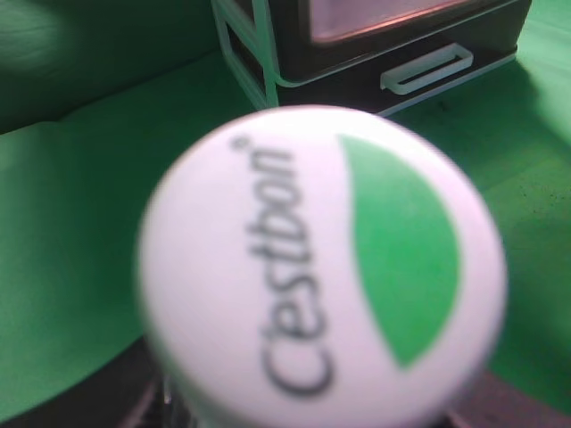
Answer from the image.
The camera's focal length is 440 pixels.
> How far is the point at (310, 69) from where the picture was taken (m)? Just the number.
0.432
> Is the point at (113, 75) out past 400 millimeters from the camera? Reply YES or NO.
YES
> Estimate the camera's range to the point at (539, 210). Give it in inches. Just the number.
17.2
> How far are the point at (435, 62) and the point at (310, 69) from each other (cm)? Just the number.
16.0
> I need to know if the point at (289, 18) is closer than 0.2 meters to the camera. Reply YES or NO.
NO
